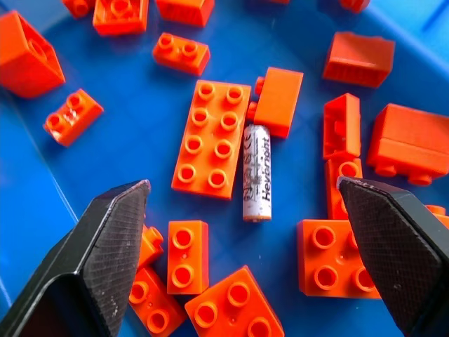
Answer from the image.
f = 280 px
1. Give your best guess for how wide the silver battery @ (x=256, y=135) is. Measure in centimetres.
1.3 cm or so.
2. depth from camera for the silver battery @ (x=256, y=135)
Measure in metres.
The depth is 0.138 m.
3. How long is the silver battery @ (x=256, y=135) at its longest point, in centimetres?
I'd guess 4.8 cm.
